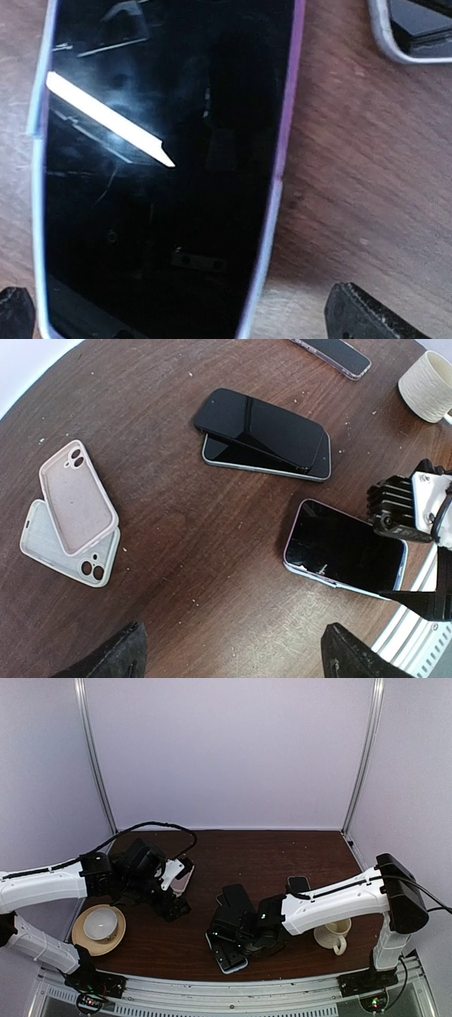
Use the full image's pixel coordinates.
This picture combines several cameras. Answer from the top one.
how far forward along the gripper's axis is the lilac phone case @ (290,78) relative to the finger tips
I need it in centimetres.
2.8
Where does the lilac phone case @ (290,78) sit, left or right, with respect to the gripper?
right
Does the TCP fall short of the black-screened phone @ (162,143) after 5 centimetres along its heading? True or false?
false
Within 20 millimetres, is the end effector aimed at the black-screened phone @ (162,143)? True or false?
false
